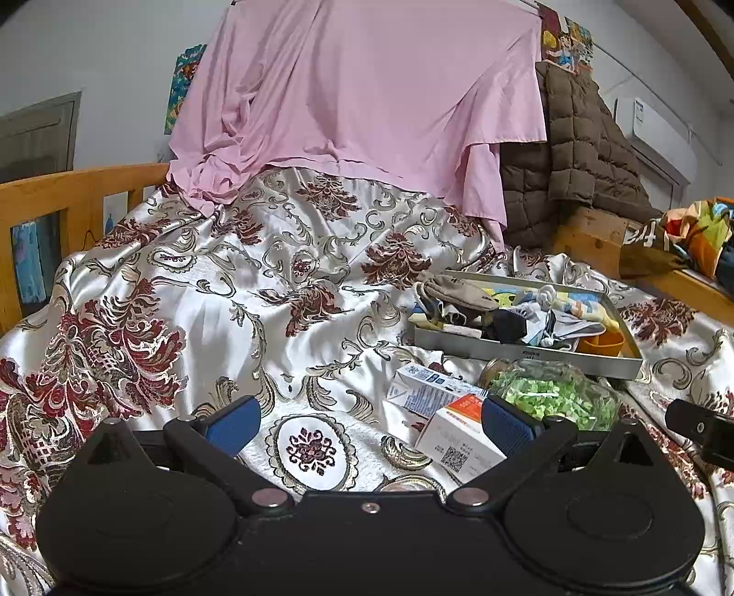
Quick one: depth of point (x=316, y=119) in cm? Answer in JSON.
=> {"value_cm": 102.6}
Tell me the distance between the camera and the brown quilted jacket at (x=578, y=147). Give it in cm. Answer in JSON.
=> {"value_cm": 73.7}
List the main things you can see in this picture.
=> A patterned bedspread, a pink cloth, a dark puffy jacket, a tray of small fabric items, two small boxes, a clear container of green pieces, a wall-mounted air conditioner and a black gripper.
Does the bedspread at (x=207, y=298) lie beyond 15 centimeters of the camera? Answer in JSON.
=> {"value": true}
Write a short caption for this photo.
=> Gripper over a cluttered bed
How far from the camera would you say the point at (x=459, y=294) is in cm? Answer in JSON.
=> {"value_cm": 47.9}
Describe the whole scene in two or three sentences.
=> A black two-fingered gripper with blue pads reaches over a shiny, pale cover with a dark red floral pattern. Two small boxes, a clear container of green pieces and a tray full of fabric items rest on the cover. Behind them are a draped pink cloth, a dark quilted jacket, wooden rails and a white air conditioner on the wall.
